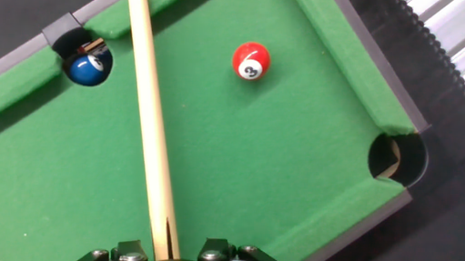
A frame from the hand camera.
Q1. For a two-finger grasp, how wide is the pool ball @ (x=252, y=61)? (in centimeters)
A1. ~2.3 cm.

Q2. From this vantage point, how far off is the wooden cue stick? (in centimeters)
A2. ~26.1 cm.

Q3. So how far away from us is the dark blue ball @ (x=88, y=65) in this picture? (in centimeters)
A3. ~28.9 cm.

